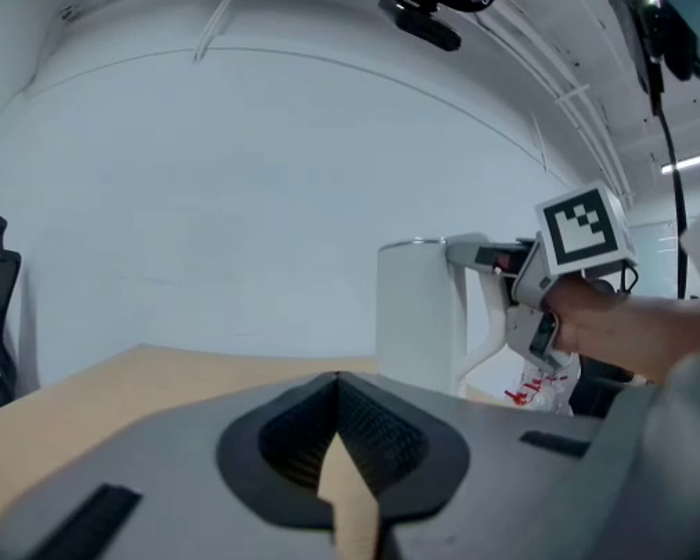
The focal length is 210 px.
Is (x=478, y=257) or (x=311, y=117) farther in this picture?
(x=311, y=117)

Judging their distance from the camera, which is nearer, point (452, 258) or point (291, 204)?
point (452, 258)

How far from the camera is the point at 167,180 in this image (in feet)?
1.778

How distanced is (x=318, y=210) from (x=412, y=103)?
0.812 m

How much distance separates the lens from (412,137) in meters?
0.858

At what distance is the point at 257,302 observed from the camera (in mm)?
658

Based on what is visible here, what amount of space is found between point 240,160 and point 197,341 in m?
0.658

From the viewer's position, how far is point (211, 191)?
0.599 meters

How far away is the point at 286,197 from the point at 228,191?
0.678 feet

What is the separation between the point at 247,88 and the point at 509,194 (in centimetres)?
152.1

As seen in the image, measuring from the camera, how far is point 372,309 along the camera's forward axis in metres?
0.794

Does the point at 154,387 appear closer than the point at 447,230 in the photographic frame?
Yes

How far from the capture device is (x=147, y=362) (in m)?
0.430

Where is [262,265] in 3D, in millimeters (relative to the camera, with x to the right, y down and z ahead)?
(-292, -48, 662)

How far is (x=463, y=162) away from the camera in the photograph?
0.962m

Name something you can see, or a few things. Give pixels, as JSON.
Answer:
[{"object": "kettle", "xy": [423, 313]}]

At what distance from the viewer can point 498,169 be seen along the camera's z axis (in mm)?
1064

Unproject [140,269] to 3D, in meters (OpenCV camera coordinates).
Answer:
(-0.711, -0.030, 0.520)
